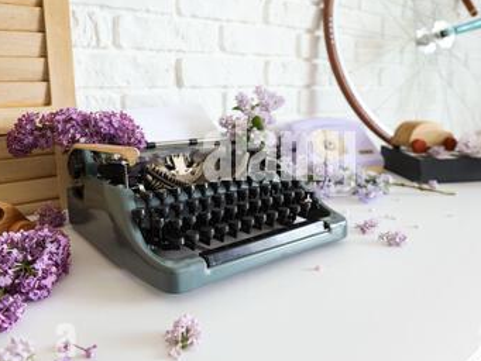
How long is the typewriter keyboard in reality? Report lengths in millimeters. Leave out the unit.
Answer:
238
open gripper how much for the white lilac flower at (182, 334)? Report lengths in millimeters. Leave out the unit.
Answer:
29
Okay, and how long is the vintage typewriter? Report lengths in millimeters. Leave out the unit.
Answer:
343
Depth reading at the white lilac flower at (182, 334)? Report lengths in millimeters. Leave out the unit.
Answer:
592
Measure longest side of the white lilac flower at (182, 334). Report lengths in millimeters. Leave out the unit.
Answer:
42
